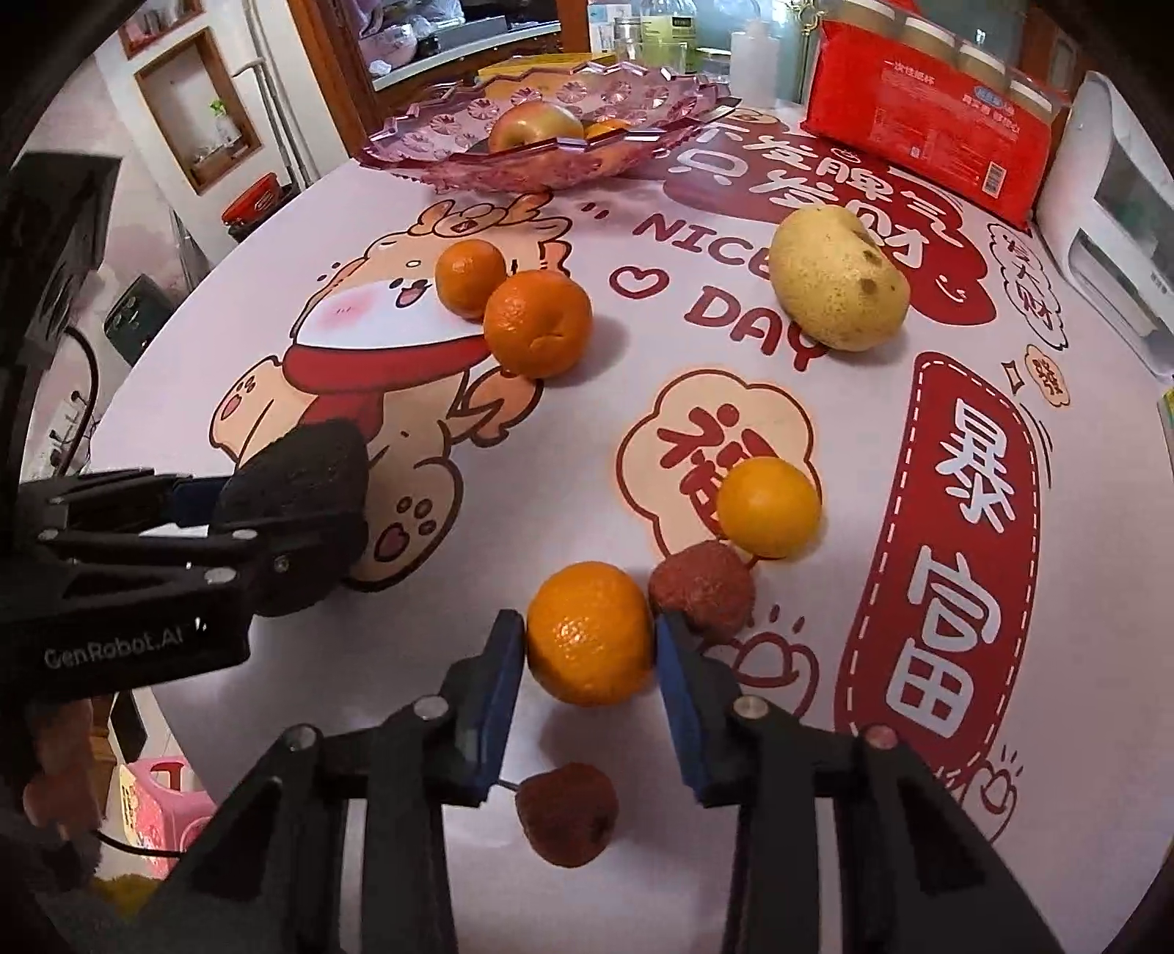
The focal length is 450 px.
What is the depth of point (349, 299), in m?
0.235
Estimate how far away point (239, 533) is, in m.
0.091
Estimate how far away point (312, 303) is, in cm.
24.2
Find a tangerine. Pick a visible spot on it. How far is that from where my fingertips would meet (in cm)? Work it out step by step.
Where the fingertips would meet: pixel (592, 629), depth ≈ 12.9 cm
Tangerine: pixel (589, 632), depth ≈ 10.8 cm
Ahead = object depth - fingertip depth = 10.8 - 12.9 = -2.1 cm
Right of the fingertips ≈ -0.1 cm
Down from the fingertips ≈ -0.5 cm
Straight-line distance = √(ahead² + right² + down²) = √((-2.1)² + (-0.1)² + (-0.5)²) = 2.2 cm
